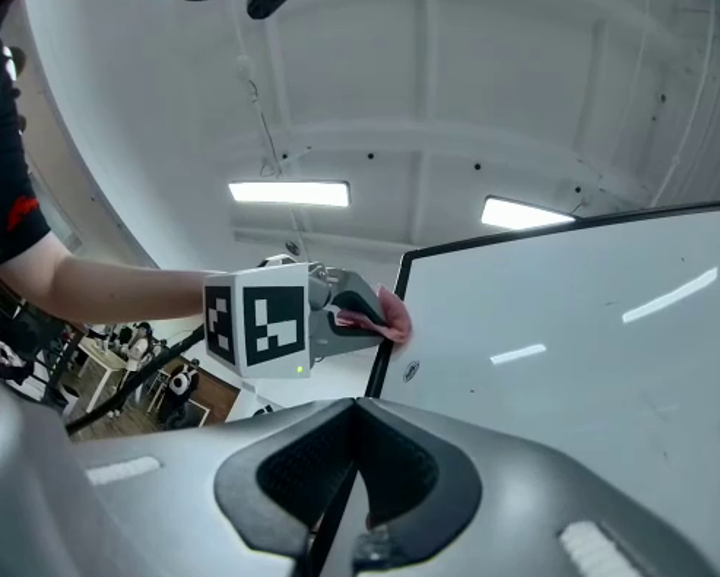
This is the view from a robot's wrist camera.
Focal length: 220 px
Depth estimate for pixel (434,231), please.
=> about 253 centimeters
Which is farther out, pixel (322,209) or pixel (557,326)?
=> pixel (322,209)
From where this photo was taken, how far away is pixel (216,402)?
=> about 442 centimeters
How far back from the lens is pixel (414,116)?
=> about 171 centimeters
How far is it from pixel (216,402) over to pixel (557,326)?
=> about 623 centimeters
Which has the lower depth value, pixel (430,316) or pixel (510,371)?
=> pixel (510,371)
